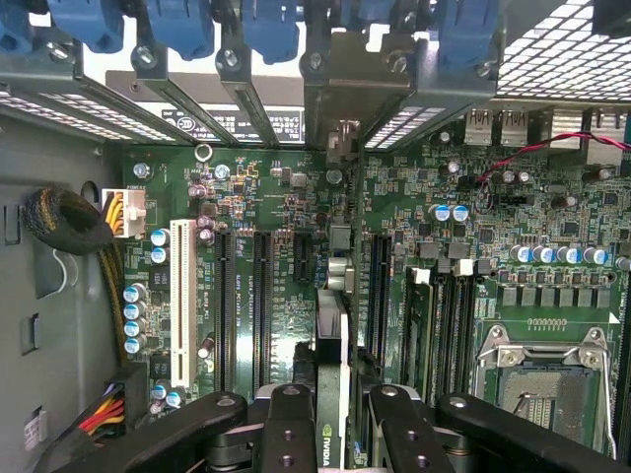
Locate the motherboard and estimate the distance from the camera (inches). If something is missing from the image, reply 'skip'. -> (551, 212), 8 inches
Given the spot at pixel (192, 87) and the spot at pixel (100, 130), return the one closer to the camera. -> The spot at pixel (192, 87).
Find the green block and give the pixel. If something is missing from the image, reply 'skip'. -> skip
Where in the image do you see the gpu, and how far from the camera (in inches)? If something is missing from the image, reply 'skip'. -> (333, 393), 5 inches
